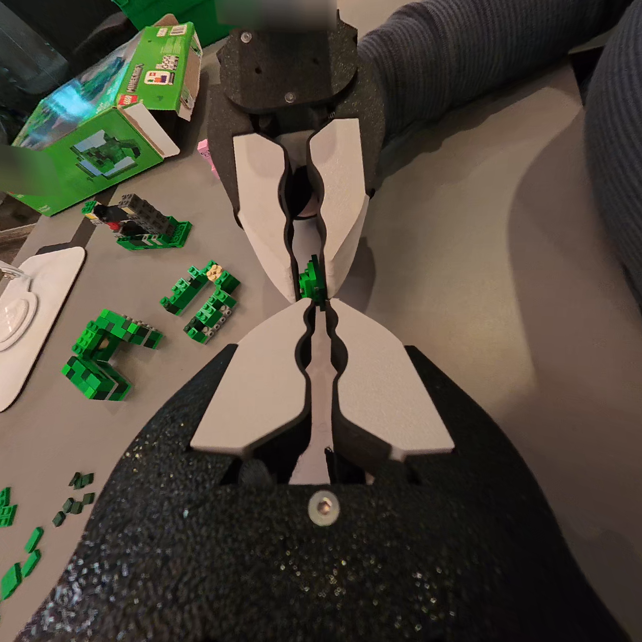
Query: quick check: the surface at <38, 88> or the surface at <308, 248> closer to cam? Use a full sentence.
Result: Depth-wise, of the surface at <38, 88> and the surface at <308, 248>, the nearer is the surface at <308, 248>.
Query: Judging from the image, how far is the surface at <38, 88> from the surface at <246, 224>? Round it. Use a full sentence.
Result: Measured point to point, the surface at <38, 88> and the surface at <246, 224> are 364 cm apart.
Query: From where this photo was taken, how far away is the surface at <246, 224>? Round it. Use a full sentence.
Result: Judging by eye, the surface at <246, 224> is 14 cm from the camera.
